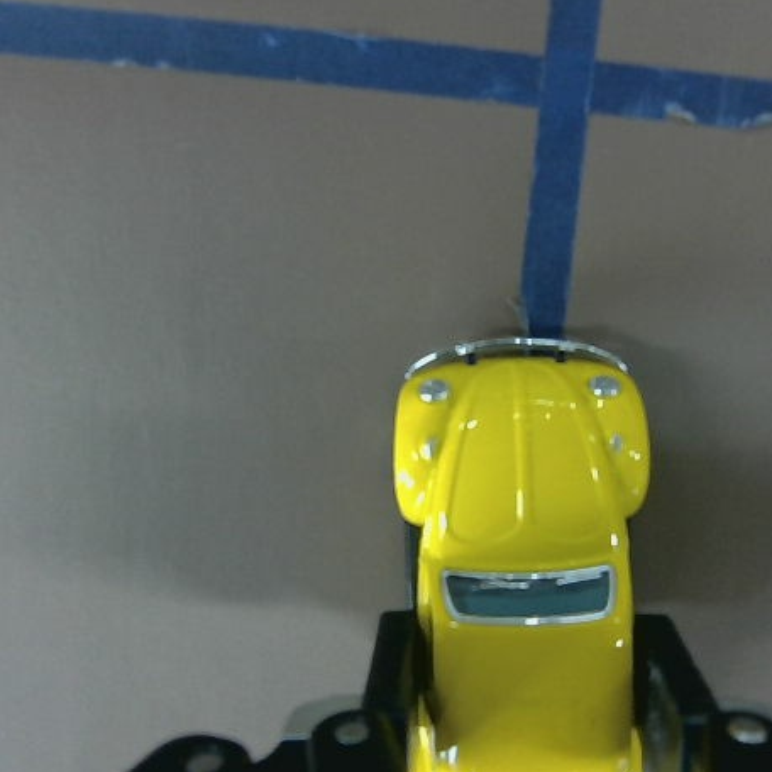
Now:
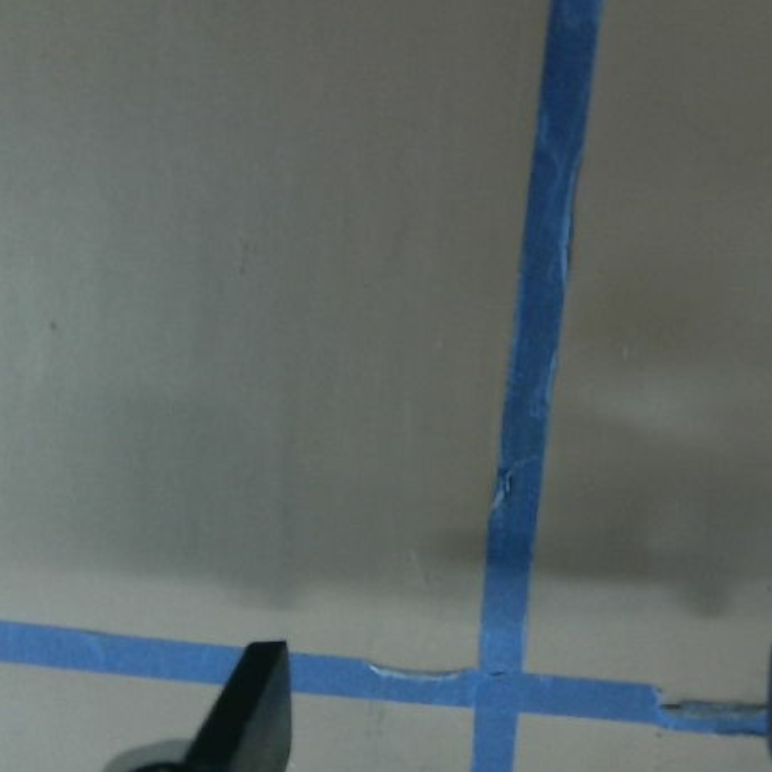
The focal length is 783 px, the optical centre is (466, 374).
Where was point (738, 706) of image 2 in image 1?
out of view
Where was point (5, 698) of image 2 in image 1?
out of view
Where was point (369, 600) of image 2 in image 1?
out of view
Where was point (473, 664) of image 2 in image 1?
out of view
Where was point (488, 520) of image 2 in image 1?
out of view
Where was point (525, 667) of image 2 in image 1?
out of view
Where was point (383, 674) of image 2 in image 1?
out of view
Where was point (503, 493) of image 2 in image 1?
out of view
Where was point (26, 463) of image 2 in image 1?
out of view
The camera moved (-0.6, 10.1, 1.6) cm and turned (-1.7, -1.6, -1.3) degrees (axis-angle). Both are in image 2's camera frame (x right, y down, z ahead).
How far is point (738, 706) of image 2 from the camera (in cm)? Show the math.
Same point in image 1: out of view, so can't triangulate
Estimated depth: about 18.1 cm
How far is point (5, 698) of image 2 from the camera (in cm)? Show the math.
Same point in image 1: out of view, so can't triangulate
Estimated depth: about 18.2 cm
